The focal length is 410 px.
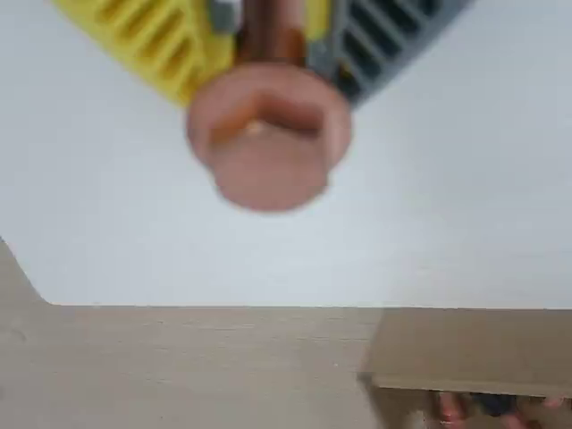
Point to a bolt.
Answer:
[269, 144]

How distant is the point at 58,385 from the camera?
28.5 centimetres

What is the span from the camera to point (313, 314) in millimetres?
356
